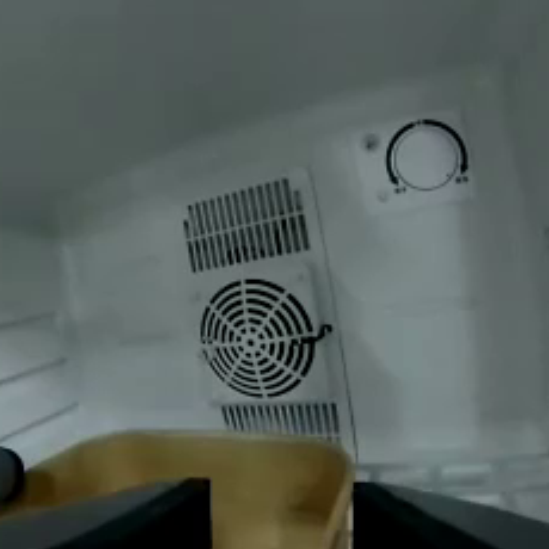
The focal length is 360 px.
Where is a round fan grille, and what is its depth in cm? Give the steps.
Position in the image: (256, 325)
Edges: (258, 280), (258, 397)
Apparent span = 397 - 280 = 117 px
Real span ≈ 7.8 cm
Depth = focal length × real span / apparent span = 360 × 7.8 / 117 = 24.0 cm
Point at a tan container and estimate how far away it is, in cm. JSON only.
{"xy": [256, 492], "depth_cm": 14.5}
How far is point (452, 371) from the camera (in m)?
0.20
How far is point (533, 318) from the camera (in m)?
0.17
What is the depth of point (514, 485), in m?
0.16
